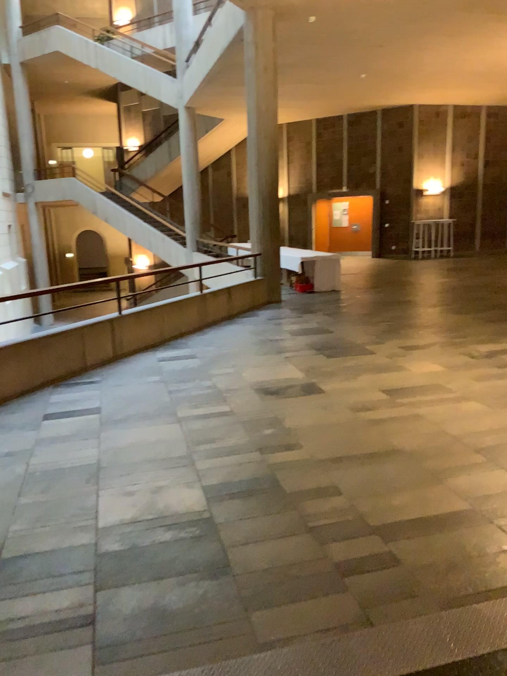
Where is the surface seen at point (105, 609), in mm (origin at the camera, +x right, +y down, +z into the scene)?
(-600, 1143, 2295)

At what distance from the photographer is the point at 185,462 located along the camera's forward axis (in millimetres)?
3641

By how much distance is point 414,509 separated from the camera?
9.77 feet

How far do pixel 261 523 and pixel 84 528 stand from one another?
0.92 m

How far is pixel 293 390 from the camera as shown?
4.98 metres

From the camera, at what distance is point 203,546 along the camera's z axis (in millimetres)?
2723

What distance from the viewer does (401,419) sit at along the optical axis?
4.23 m

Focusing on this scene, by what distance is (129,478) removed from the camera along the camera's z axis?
11.3ft

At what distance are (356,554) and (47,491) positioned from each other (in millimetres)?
1827

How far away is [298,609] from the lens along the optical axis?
227 centimetres

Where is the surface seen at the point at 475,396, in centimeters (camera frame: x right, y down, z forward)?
(186, 55, 468)

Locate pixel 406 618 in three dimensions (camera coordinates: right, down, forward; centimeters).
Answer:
(60, 112, 219)

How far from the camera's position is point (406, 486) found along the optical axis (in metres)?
3.23

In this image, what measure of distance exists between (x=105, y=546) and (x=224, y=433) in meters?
1.49

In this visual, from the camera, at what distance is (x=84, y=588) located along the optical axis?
2430mm

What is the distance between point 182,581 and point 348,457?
4.98 ft

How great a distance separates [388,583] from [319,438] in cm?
158
